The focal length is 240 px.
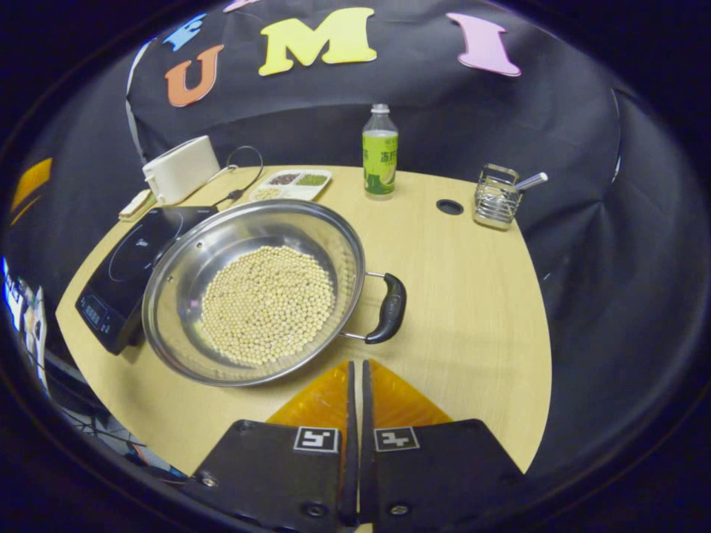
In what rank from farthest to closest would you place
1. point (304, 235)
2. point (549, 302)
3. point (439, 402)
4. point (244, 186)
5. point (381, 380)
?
point (549, 302) → point (244, 186) → point (304, 235) → point (439, 402) → point (381, 380)

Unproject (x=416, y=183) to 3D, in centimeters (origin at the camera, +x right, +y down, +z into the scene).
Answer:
(14.3, -22.0, 51.3)

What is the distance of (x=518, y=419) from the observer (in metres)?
0.165

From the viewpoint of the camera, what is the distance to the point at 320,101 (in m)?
0.511

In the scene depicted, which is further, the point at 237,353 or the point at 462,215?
the point at 462,215

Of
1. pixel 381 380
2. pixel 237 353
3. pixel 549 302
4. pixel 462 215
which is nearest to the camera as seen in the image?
pixel 381 380

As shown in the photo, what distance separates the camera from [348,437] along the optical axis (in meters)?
0.067

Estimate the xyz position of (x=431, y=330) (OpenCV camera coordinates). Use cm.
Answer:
(9.0, 8.5, 26.1)

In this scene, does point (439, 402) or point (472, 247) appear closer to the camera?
point (439, 402)

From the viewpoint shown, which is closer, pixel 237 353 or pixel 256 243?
pixel 237 353

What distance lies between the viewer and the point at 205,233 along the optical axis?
0.292 metres

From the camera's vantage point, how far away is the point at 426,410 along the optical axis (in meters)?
0.084

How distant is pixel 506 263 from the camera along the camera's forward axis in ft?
1.074

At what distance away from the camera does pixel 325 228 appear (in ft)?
0.955

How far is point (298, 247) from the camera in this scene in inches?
12.71

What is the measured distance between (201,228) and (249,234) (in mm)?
76

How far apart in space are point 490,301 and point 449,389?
0.146 metres

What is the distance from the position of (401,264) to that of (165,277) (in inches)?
13.17

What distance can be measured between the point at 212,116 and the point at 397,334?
92.2 centimetres

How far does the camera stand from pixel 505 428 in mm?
161

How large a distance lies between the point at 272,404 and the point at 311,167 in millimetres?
617

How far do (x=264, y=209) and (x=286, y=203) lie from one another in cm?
3.4

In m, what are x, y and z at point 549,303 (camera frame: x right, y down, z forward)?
(0.740, 0.155, 0.667)
